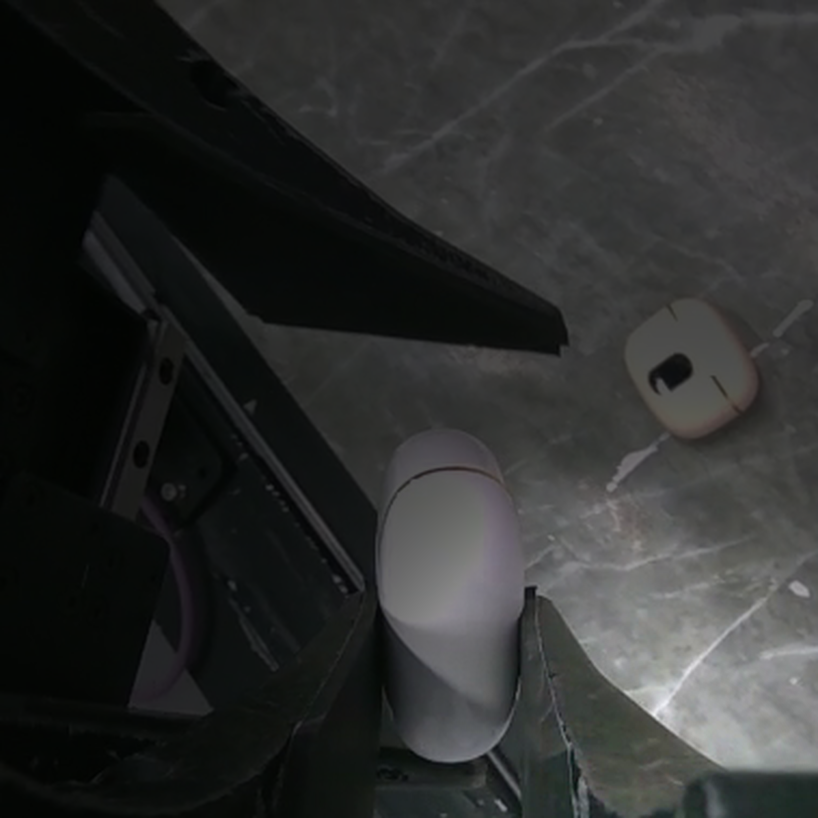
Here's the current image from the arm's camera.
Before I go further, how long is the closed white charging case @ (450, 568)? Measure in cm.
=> approx. 5.5 centimeters
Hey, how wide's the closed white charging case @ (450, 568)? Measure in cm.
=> approx. 2.2 centimeters
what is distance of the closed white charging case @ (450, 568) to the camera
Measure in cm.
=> approx. 12.5 centimeters
